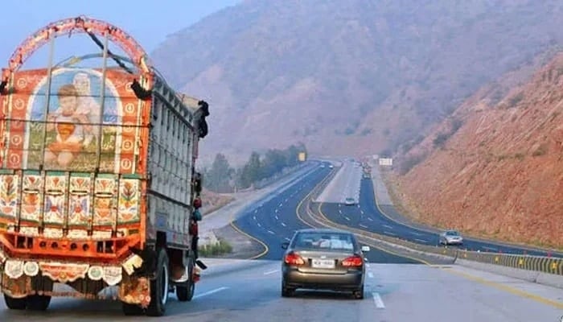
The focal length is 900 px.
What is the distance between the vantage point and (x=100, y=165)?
512 inches

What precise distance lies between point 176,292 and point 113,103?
5531 mm

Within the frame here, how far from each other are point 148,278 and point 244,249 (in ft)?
185

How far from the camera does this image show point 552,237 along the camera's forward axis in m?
68.5

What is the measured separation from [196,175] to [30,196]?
5.29 meters

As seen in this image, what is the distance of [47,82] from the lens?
13.2 metres

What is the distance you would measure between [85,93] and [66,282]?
274 centimetres

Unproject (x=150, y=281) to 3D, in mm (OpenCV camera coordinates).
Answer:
(-1931, 1777, 13312)

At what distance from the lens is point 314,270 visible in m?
18.4

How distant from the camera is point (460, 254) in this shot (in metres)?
49.8

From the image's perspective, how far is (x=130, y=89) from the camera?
43.0 feet

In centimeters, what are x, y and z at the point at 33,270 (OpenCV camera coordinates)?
(-351, 154, 1274)

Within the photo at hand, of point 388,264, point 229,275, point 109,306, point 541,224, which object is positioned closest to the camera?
point 109,306

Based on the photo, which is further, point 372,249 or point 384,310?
point 372,249

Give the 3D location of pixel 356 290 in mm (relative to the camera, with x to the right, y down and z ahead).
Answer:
(1564, 2684, 18734)

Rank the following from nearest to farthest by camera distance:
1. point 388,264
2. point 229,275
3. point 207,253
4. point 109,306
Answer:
point 109,306 → point 229,275 → point 388,264 → point 207,253

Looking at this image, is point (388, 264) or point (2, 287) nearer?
point (2, 287)

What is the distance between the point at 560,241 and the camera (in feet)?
220

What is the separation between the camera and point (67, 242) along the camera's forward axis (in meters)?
12.8

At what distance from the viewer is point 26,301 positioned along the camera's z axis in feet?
47.3

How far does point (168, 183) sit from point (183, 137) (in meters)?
1.41

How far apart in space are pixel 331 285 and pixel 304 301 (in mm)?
663

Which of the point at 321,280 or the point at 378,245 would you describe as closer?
the point at 321,280
